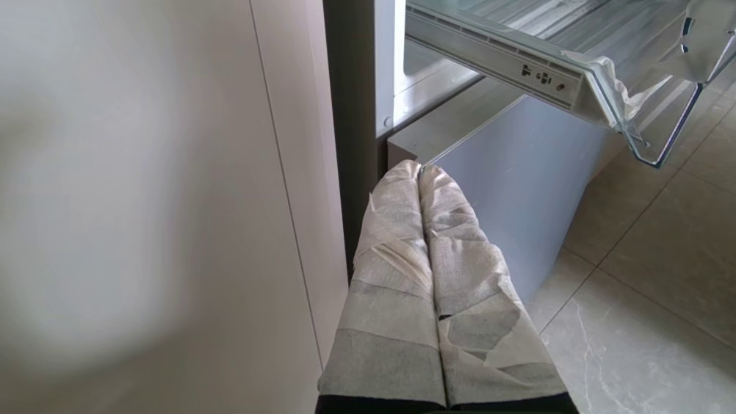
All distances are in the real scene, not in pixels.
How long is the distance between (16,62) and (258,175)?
204 mm

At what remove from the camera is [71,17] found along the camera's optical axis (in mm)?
270

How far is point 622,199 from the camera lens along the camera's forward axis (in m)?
1.514

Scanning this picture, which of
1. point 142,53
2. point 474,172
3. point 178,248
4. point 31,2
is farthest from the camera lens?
point 474,172

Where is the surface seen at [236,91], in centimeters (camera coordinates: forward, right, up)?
(37.4, -10.4, 9.0)

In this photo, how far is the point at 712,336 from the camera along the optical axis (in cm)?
120.8

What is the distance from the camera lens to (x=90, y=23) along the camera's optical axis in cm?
27.8

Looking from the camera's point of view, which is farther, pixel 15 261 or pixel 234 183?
pixel 234 183

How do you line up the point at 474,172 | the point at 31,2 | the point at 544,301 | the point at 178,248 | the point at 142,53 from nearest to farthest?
1. the point at 31,2
2. the point at 142,53
3. the point at 178,248
4. the point at 474,172
5. the point at 544,301

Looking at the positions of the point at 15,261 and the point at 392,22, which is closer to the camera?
the point at 15,261

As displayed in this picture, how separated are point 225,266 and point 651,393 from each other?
1098 millimetres

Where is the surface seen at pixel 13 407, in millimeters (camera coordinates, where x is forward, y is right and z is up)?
(381, -280, -158)

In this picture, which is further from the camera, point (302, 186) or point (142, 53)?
point (302, 186)

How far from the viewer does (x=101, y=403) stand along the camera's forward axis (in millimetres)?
449

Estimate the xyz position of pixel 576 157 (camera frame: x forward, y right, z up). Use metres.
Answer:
(0.869, 0.373, 0.091)

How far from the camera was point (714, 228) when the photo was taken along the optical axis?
143.0cm

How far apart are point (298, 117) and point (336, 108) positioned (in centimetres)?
7.5

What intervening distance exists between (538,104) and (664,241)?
1.051m

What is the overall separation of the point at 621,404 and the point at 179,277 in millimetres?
1078

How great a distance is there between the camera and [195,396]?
0.552 m

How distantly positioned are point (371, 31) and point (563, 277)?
3.641 ft

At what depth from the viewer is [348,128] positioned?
1.690ft

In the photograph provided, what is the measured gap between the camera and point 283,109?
41.7 centimetres
